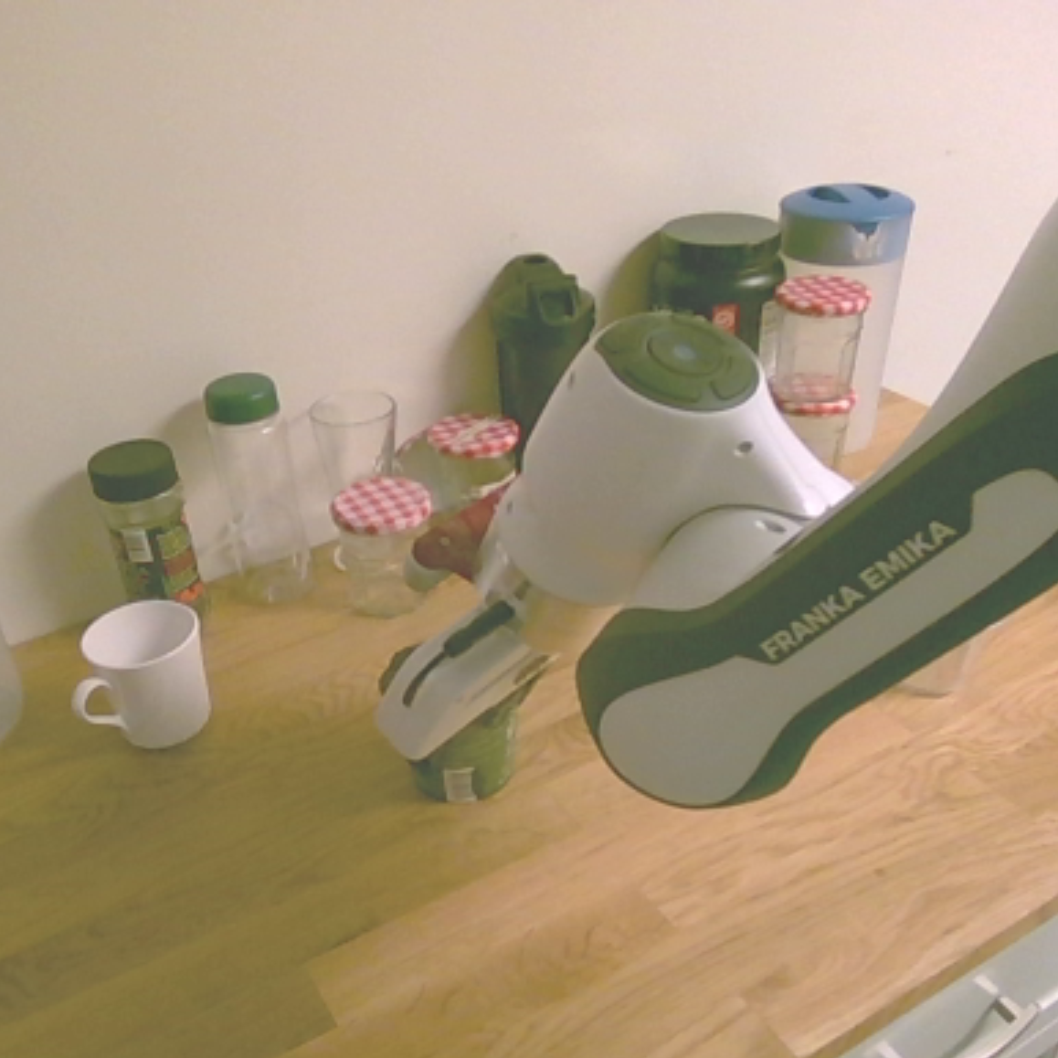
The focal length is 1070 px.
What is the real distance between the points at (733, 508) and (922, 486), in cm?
14.7
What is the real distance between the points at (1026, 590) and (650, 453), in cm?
16.4
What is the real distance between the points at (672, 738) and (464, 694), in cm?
15.8
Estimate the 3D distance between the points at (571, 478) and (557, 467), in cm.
0.9
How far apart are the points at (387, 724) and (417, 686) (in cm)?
5.6
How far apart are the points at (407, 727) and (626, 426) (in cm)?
21.2
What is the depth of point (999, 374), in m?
0.320
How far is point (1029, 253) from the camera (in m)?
0.339
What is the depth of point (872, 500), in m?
0.345
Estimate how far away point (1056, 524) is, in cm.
32.1
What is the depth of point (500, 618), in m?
0.556
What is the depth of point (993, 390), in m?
0.319
